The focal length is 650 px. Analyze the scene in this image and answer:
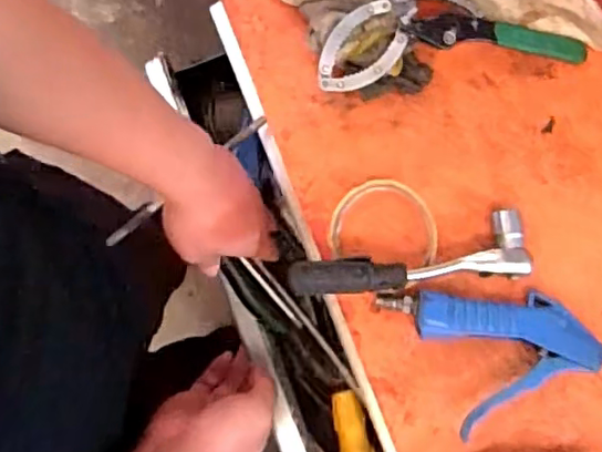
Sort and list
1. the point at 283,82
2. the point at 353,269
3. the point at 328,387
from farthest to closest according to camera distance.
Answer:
the point at 328,387 > the point at 283,82 > the point at 353,269

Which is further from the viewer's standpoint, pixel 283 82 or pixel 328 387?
pixel 328 387

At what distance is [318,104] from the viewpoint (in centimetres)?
56.3

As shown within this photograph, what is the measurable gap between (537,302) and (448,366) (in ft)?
0.28

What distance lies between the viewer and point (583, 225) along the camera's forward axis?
20.51 inches

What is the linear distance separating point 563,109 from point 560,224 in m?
0.10

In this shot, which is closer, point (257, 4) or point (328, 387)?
point (257, 4)

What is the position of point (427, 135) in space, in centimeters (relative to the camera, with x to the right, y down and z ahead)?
(11.1, -7.9, 55.4)

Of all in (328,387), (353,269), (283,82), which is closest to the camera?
(353,269)

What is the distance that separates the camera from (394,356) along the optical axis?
533mm

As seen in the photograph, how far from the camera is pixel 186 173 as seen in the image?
0.51 m

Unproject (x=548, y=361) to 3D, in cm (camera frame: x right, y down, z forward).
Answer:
(18.8, 10.0, 50.1)

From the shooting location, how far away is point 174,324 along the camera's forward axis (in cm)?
156.4

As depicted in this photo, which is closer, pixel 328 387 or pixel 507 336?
pixel 507 336

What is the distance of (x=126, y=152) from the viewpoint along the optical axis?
19.00 inches

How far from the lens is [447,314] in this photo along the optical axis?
1.674 feet

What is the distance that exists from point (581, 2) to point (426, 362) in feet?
1.06

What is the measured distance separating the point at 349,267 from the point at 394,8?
211 mm

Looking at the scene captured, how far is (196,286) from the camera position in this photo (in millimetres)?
1610

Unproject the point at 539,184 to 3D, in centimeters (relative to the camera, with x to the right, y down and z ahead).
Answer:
(20.1, -3.6, 53.5)

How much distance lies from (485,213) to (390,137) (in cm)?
10.3

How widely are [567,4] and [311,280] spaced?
316 millimetres

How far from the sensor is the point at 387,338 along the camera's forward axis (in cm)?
53.7
